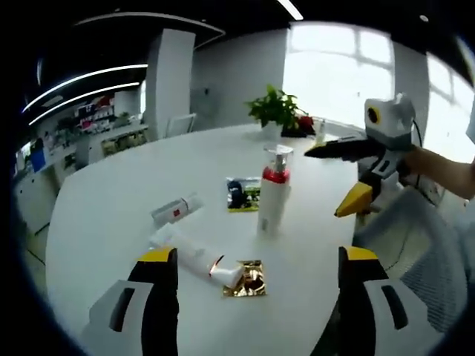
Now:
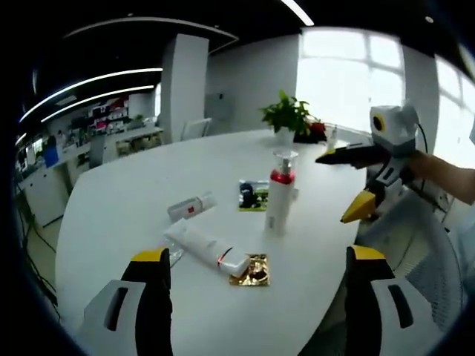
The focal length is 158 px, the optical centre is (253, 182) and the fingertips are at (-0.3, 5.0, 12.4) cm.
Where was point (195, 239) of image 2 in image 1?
[182, 247]
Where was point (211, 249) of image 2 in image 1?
[200, 258]
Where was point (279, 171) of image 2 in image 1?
[272, 169]
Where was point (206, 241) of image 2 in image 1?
[194, 249]
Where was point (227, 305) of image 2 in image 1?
[223, 319]
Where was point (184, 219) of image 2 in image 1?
[169, 223]
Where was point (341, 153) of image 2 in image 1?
[332, 146]
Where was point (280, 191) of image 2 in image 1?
[273, 191]
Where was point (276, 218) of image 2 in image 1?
[270, 220]
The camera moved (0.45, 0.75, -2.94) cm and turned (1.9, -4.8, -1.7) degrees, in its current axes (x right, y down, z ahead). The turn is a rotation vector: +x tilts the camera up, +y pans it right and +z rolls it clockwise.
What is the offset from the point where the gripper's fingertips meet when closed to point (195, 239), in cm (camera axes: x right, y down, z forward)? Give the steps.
Same point in image 1: (182, 247)
Lens distortion: too large to triangulate
Estimated depth ≈ 25.8 cm
Right of the camera ≈ -10.4 cm
Down from the camera ≈ 10.2 cm
Offset = (right, down, depth) - fingertips = (-10.4, 10.2, 25.8) - (-0.3, 5.0, 12.4) = (-10.1, 5.2, 13.4) cm
Would the fingertips close on that exact spot? no
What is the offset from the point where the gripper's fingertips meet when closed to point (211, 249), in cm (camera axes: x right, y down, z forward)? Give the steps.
Same point in image 1: (200, 258)
Lens distortion: too large to triangulate
Estimated depth ≈ 23.4 cm
Right of the camera ≈ -6.7 cm
Down from the camera ≈ 10.9 cm
Offset = (right, down, depth) - fingertips = (-6.7, 10.9, 23.4) - (-0.3, 5.0, 12.4) = (-6.4, 5.9, 11.0) cm
Would the fingertips close on that exact spot? no
